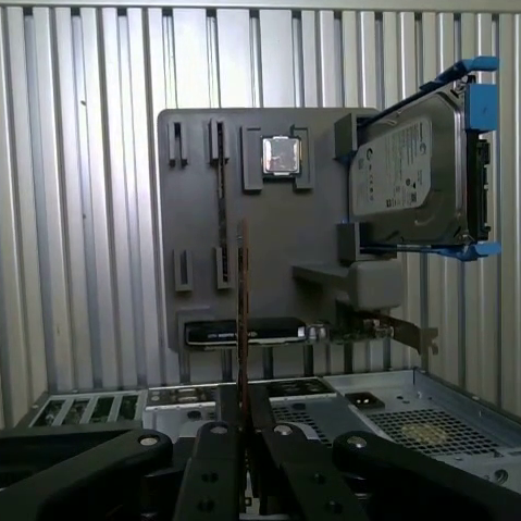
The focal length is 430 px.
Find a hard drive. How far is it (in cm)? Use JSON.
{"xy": [406, 181], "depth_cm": 30.3}
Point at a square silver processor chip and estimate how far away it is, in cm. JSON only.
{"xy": [281, 153], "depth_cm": 37.4}
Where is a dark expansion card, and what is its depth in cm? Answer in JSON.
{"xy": [276, 331], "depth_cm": 32.1}
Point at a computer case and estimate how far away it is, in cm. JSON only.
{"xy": [384, 409], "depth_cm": 35.4}
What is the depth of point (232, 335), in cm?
31.7
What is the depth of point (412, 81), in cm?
40.3
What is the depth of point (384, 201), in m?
0.33
